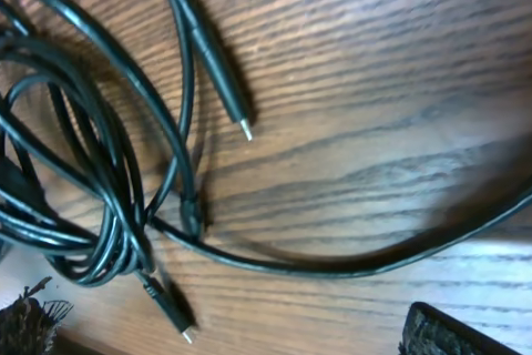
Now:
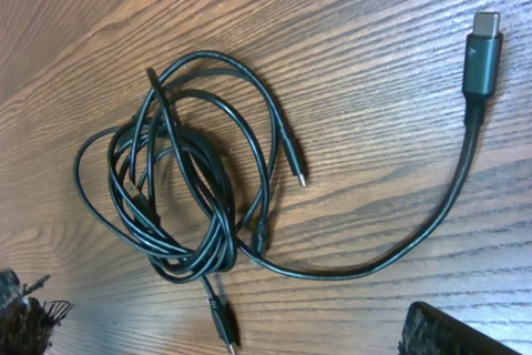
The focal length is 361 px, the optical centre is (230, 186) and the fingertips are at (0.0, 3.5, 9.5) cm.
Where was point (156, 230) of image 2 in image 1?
[39, 215]
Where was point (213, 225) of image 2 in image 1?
[108, 218]
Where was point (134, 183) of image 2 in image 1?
out of view
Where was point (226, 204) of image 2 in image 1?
[119, 189]
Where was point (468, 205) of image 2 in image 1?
out of view
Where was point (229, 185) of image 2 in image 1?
[124, 146]
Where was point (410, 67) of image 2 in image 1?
out of view
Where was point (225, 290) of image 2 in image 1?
[165, 267]
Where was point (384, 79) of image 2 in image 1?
out of view
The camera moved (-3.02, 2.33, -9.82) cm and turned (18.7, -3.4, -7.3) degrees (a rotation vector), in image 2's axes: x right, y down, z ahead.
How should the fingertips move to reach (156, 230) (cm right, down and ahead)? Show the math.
In image 1: (39, 215)
Lens distortion: small
Corrected for the turn = (39, 215) rotated by (-18.7, 3.4, 7.3) degrees = (43, 313)
Shift in x = 43 − 156 = -113 px
Pixels from centre = 43 − 230 = -187 px
Depth = (focal length × move right − pixels from centre × move ahead) / shift = (361 × (-3.02) − (-187) × (-9.82)) / (-113) = (-1090.22 − 1836.34) / (-113) = -2926.56 / (-113) = 25.9 cm
Right of the camera = (x − centre x) × depth / focal length = (156 − 230) × 25.9 / 361 = -5.3 cm
Down from the camera = (y − centre y) × depth / focal length = (230 − 186) × 25.9 / 361 = 3.2 cm
Offset = (right, down, depth) − fingertips = (-5.3, 3.2, 25.9) − (0.0, 3.5, 9.5) = (-5.3, -0.3, 16.4) cm
Between the fingers? no
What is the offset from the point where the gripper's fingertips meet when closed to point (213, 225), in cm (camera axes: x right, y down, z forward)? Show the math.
In image 1: (108, 218)
Lens distortion: small
Corrected for the turn = (108, 218) rotated by (-18.7, 3.4, 7.3) degrees = (112, 327)
Shift in y = 327 − 225 = 102 px
Pixels from centre = 327 − 186 = 141 px
Depth = (focal length × move down − pixels from centre × move ahead) / shift = (361 × 2.33 − 141 × (-9.82)) / 102 = (841.13 − (-1384.62)) / 102 = 2225.75 / 102 = 21.8 cm
Right of the camera = (x − centre x) × depth / focal length = (213 − 230) × 21.8 / 361 = -1.0 cm
Down from the camera = (y − centre y) × depth / focal length = (225 − 186) × 21.8 / 361 = 2.4 cm
Offset = (right, down, depth) − fingertips = (-1.0, 2.4, 21.8) − (0.0, 3.5, 9.5) = (-1.0, -1.1, 12.3) cm
Between the fingers? no
